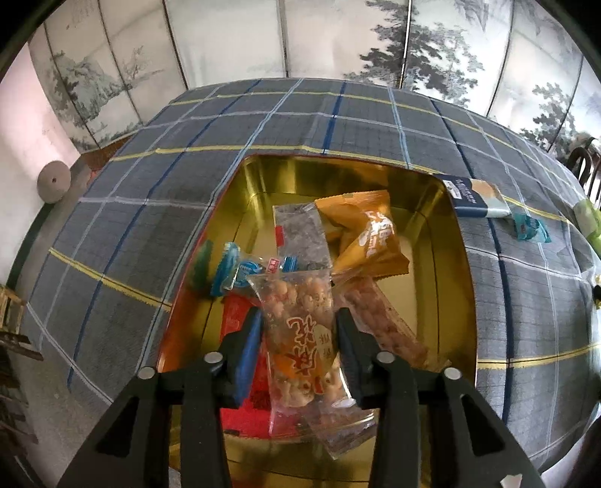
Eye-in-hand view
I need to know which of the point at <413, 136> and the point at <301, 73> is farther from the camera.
the point at <301, 73>

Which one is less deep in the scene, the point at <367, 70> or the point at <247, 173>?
the point at <247, 173>

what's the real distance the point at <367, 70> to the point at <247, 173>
91.7 cm

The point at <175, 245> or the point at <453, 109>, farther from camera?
the point at <453, 109>

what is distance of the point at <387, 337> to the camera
13.1 cm

